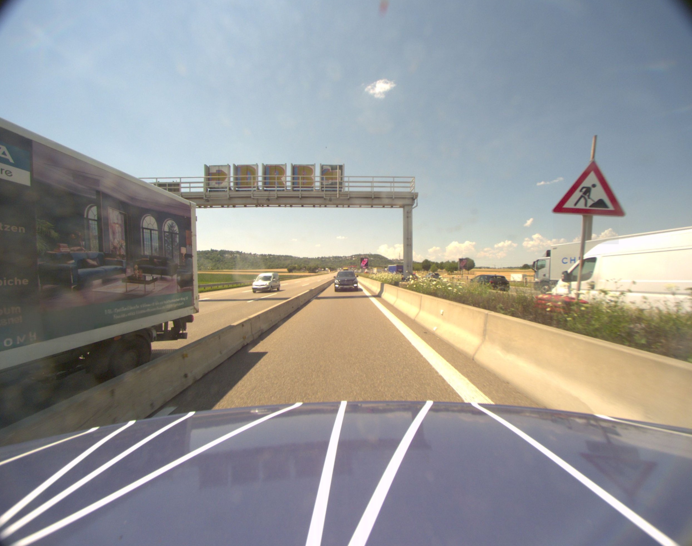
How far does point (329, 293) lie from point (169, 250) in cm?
1586

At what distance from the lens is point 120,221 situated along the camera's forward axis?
344cm

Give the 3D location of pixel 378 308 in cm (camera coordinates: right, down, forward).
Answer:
(148, 162, 1165)

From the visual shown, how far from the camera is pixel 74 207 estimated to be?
2.86 meters

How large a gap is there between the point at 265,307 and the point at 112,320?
9.80 metres

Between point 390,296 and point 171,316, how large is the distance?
10.0 meters

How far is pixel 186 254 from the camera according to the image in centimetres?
485

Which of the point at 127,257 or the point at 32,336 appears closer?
the point at 32,336

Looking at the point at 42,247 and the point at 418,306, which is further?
the point at 418,306

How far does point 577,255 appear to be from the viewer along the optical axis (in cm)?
1565

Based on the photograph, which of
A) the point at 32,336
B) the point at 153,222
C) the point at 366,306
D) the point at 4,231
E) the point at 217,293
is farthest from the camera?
the point at 217,293

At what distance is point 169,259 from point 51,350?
2067 mm

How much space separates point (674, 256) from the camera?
5587 millimetres

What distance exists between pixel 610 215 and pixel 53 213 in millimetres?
8147

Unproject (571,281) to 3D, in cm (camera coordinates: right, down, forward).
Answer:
(1415, 55, 1599)

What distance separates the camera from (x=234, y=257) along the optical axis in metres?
6.89

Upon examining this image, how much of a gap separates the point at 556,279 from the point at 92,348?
2243cm

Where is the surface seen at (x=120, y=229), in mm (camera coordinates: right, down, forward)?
(-3083, -587, 3448)

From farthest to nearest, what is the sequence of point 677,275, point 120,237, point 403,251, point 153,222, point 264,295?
point 264,295
point 403,251
point 677,275
point 153,222
point 120,237

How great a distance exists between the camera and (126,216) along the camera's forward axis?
3.55m

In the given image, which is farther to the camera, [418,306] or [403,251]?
[403,251]

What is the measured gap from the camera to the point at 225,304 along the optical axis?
14.5 meters

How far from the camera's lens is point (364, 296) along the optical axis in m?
17.4
